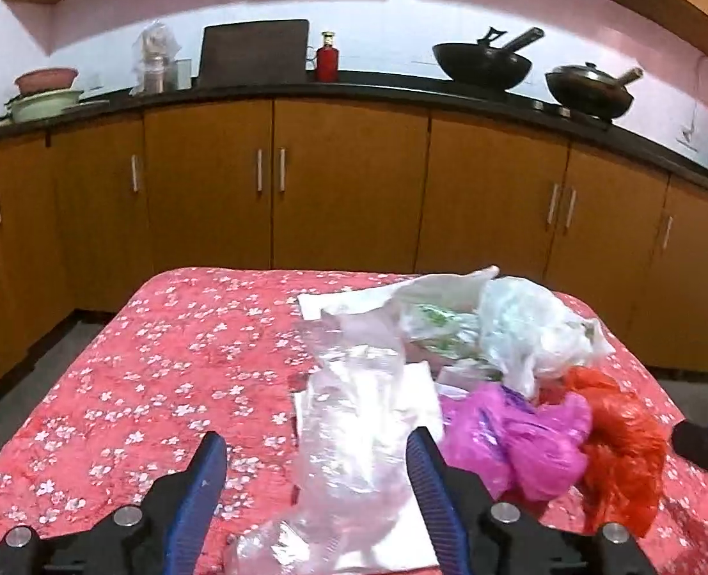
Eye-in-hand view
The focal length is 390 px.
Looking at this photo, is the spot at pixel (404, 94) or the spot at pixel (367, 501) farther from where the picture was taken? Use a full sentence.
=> Between the spot at pixel (367, 501) and the spot at pixel (404, 94), the one that lies farther from the camera is the spot at pixel (404, 94).
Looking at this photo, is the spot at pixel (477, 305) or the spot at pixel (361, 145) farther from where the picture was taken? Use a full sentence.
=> Between the spot at pixel (361, 145) and the spot at pixel (477, 305), the one that lies farther from the camera is the spot at pixel (361, 145).
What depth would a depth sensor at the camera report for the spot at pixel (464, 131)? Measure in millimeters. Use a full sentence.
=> The scene depth at the spot at pixel (464, 131) is 899 millimetres.
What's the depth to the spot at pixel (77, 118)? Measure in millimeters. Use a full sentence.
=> The range from the camera to the spot at pixel (77, 118) is 895 millimetres.
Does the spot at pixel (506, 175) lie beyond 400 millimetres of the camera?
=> yep
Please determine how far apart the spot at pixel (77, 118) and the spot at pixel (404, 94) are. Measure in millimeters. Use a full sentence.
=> The spot at pixel (77, 118) and the spot at pixel (404, 94) are 937 millimetres apart.
